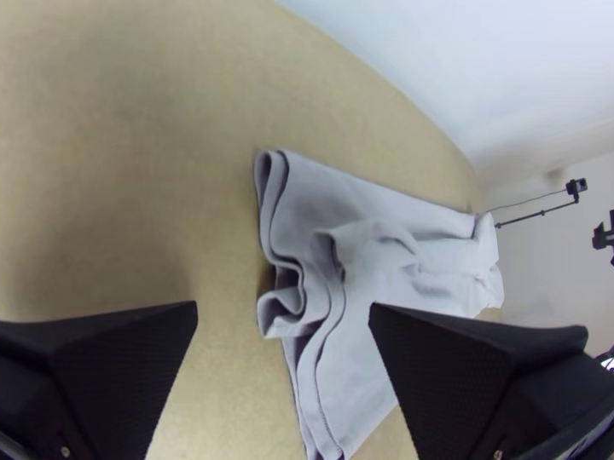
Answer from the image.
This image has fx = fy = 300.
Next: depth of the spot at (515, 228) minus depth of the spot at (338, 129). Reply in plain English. Along the optical axis, the spot at (515, 228) is offset behind the spot at (338, 129) by 1.241 m.
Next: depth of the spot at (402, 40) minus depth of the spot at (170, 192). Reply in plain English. Along the optical axis, the spot at (402, 40) is offset behind the spot at (170, 192) by 0.222 m.
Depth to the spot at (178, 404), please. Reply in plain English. Measured from the camera, the spot at (178, 404) is 0.105 m away.
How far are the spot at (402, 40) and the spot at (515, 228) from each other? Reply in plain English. A straight line from the spot at (402, 40) to the spot at (515, 228) would be 1.649 m long.
